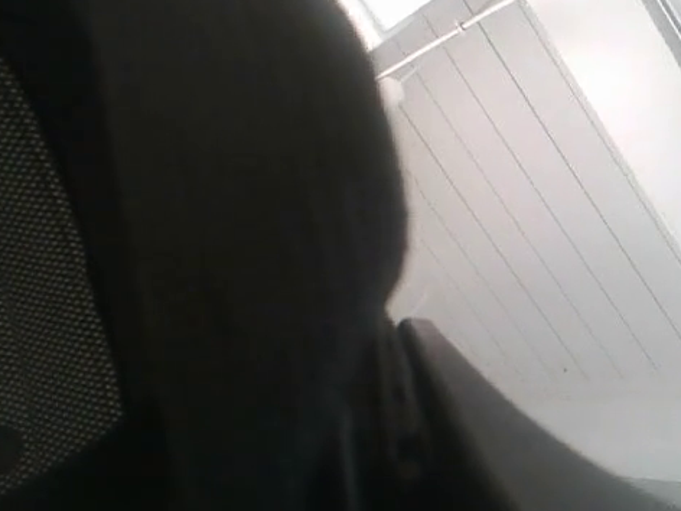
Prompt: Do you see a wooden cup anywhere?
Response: No

